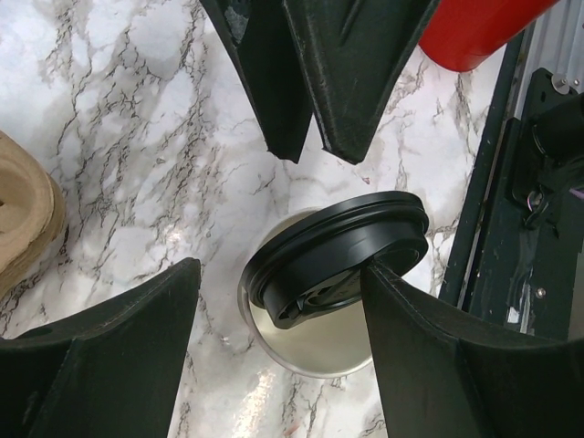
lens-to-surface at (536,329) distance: 35.9 centimeters
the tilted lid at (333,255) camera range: 13.1 centimeters
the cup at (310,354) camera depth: 18.4 centimeters
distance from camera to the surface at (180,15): 31.8 centimeters
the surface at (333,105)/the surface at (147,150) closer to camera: the surface at (333,105)
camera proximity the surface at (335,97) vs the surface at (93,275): the surface at (335,97)
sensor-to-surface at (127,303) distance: 9.6 centimeters
